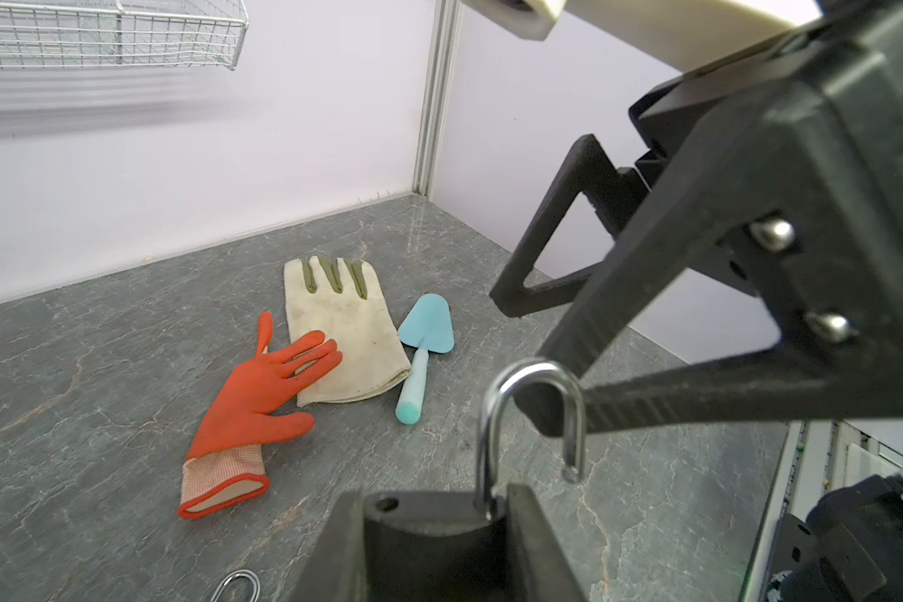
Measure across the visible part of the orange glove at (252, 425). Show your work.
Physical size ≈ 7.5 cm
Edge pixels: (212, 403), (282, 441)
Size in the image = sqrt((282 - 212)^2 + (441 - 403)^2) = 80 px
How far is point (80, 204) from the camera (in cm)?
52.1
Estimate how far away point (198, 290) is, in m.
0.548
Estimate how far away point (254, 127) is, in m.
0.636
